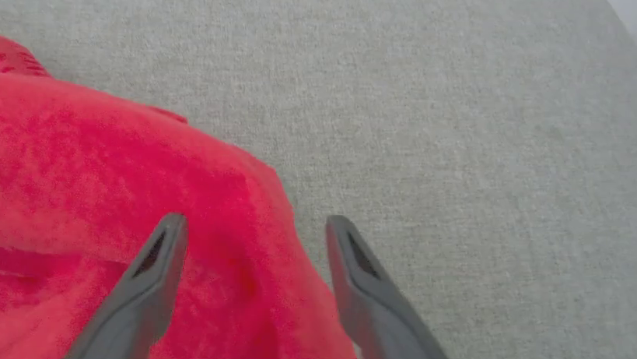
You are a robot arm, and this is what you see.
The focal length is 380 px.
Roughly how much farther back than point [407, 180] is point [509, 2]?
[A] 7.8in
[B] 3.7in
B
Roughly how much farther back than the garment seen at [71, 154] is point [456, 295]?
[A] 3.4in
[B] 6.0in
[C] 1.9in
C
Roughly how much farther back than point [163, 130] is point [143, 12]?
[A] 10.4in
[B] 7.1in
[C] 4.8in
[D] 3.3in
D
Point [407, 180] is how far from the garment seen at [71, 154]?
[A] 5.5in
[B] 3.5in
A
